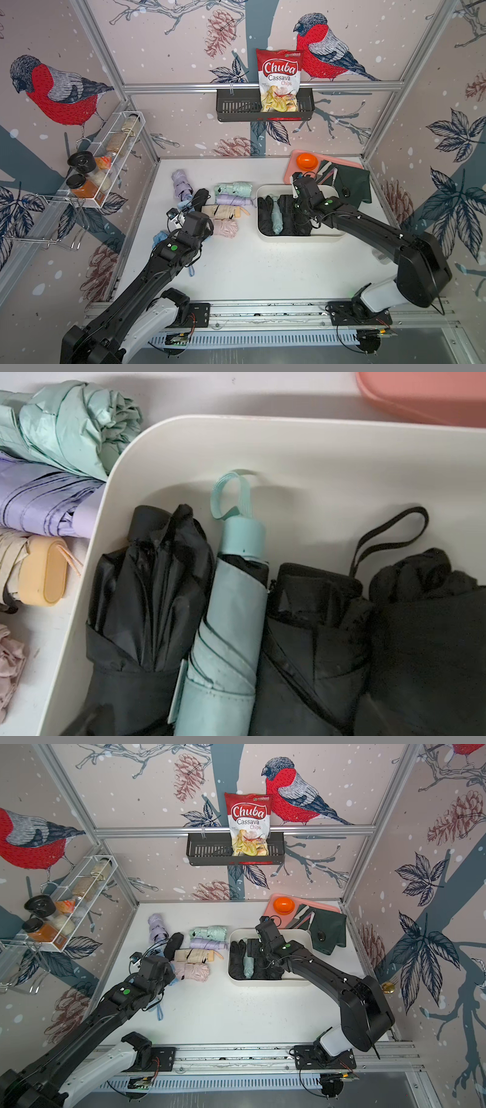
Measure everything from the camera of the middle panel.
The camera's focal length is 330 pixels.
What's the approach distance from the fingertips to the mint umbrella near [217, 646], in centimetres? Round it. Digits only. 7
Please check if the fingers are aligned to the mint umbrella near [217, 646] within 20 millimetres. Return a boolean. False
